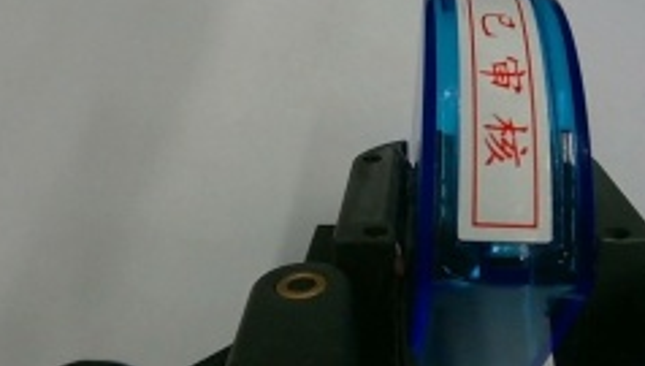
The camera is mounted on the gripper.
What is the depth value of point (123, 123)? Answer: Approx. 15.9 cm
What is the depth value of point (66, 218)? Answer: Approx. 14.7 cm
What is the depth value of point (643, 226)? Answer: Approx. 7.5 cm
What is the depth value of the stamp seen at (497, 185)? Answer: Approx. 7.3 cm
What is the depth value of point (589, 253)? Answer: Approx. 7.0 cm
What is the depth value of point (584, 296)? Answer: Approx. 7.0 cm
